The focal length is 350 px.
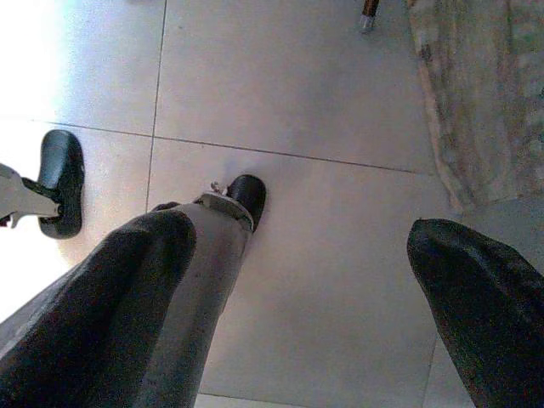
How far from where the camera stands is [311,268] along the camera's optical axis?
0.63 meters

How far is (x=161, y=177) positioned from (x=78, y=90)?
0.660 ft

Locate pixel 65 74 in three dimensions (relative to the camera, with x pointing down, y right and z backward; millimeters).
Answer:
(-212, -349, -578)

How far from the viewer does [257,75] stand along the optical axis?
57.6 centimetres

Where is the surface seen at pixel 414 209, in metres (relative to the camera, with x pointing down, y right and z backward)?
(0.017, 0.254, -0.615)

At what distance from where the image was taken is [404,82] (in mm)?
582

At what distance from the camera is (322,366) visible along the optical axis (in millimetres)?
662

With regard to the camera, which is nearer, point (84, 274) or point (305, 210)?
point (84, 274)

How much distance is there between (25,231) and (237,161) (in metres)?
0.41

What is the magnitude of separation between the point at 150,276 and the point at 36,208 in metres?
0.60

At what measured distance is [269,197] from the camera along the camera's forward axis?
61.1cm

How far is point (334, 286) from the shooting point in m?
0.64

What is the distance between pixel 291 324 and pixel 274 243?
0.526 feet

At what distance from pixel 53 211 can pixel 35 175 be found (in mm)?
84

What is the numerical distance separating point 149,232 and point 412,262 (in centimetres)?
7.4

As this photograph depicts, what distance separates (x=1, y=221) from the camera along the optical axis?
524 mm

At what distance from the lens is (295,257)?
628 millimetres

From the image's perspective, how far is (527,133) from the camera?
0.58 metres

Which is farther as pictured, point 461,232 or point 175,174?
point 175,174

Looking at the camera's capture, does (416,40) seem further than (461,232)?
Yes

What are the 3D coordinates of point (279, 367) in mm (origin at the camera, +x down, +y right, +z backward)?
(324, 13, -664)
